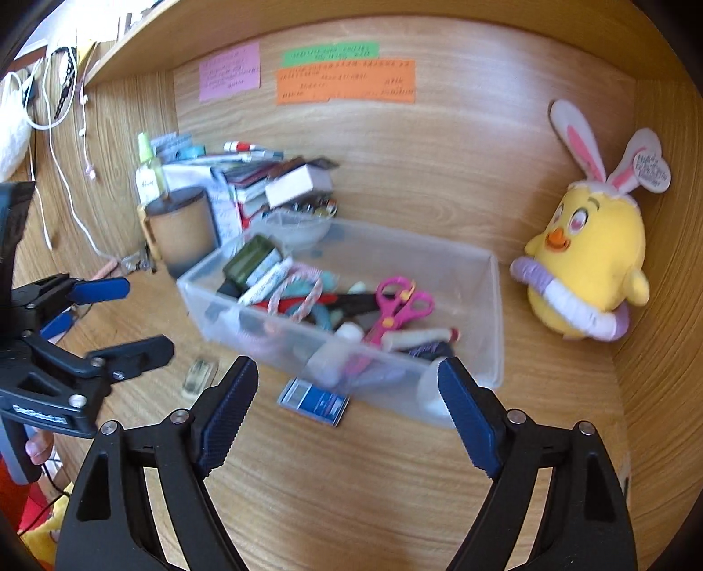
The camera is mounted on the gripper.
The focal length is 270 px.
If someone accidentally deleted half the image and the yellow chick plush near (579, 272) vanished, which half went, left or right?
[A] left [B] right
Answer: [B] right
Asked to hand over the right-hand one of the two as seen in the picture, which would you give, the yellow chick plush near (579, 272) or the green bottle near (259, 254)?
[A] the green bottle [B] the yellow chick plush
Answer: [B] the yellow chick plush
